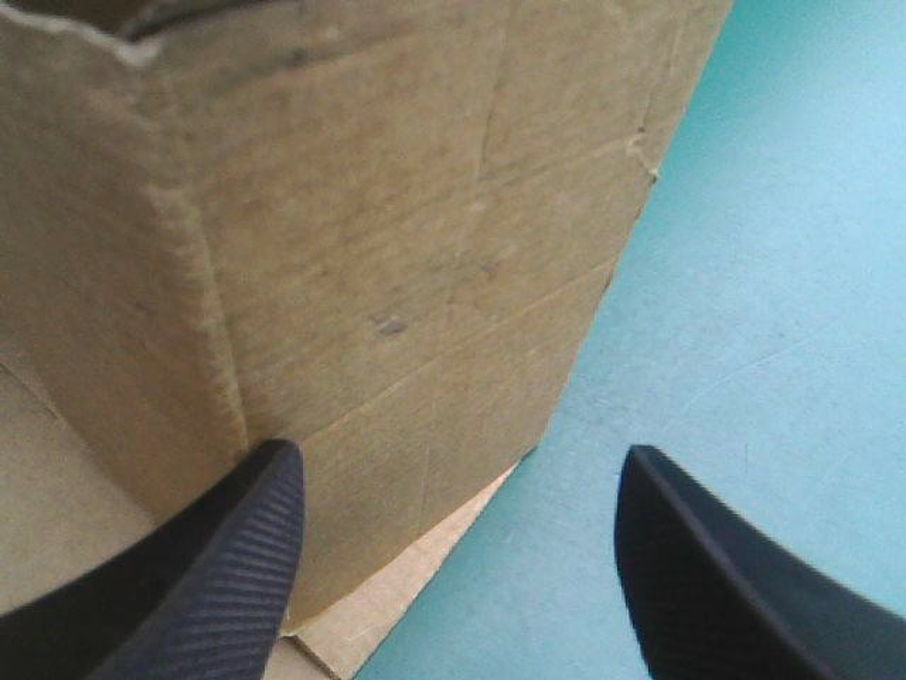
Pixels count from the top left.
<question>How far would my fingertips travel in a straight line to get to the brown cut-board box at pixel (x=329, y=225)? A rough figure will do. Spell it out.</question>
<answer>Five centimetres.</answer>
